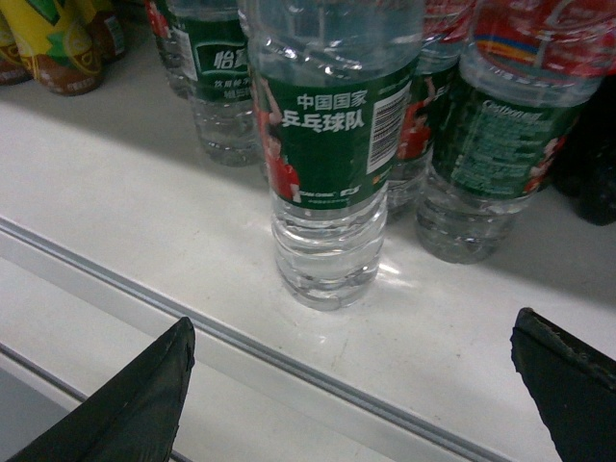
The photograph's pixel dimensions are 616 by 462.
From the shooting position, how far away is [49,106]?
38.1 centimetres

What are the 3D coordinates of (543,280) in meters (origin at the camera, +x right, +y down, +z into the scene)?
(0.149, 0.026, 0.250)

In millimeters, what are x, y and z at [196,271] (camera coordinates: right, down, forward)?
(-77, 21, 252)

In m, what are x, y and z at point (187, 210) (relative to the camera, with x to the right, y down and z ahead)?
(-0.095, -0.022, 0.289)

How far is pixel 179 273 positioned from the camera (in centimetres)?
25.1

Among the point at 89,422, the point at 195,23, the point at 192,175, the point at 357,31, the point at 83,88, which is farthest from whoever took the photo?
the point at 83,88

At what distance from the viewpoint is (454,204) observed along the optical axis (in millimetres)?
224

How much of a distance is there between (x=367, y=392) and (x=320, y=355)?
31 mm

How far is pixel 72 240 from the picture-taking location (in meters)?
0.269

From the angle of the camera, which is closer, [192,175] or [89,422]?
[89,422]

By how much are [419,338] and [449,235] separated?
0.222 feet

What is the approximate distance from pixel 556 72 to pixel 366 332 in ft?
0.515

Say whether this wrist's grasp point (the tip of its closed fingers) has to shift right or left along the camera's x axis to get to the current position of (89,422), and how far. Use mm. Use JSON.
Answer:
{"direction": "left", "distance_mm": 47}

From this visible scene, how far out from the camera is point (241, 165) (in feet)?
1.050

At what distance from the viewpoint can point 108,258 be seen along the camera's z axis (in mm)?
259

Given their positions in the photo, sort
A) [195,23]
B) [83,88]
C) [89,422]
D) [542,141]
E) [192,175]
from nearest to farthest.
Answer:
[89,422] → [542,141] → [195,23] → [192,175] → [83,88]

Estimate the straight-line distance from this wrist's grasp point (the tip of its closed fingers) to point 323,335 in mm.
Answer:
127

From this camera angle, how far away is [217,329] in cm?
23.0

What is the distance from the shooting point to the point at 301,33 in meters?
0.116

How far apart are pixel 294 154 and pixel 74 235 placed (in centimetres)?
21.1

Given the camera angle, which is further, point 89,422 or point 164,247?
point 164,247

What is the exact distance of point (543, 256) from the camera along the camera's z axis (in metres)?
0.263

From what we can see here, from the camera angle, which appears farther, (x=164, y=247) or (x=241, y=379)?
(x=164, y=247)

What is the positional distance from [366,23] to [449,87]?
0.101m

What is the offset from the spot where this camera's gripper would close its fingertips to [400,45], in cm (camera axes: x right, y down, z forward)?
(1.9, -8.6, 2.3)

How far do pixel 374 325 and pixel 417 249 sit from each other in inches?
2.65

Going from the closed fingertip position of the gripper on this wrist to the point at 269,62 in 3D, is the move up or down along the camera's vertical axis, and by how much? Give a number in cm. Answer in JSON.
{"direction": "up", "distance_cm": 8.0}
